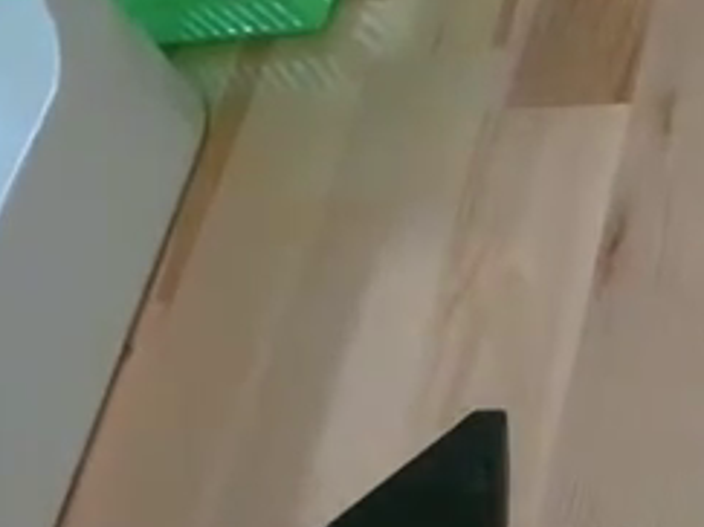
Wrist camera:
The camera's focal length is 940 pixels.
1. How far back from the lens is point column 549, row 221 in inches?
9.7
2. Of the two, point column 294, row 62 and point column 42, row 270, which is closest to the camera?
point column 42, row 270
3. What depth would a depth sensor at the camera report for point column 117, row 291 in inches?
12.0
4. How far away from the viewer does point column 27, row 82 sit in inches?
14.5
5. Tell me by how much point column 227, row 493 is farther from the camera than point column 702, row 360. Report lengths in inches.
2.2
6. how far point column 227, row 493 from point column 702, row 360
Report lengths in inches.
5.2
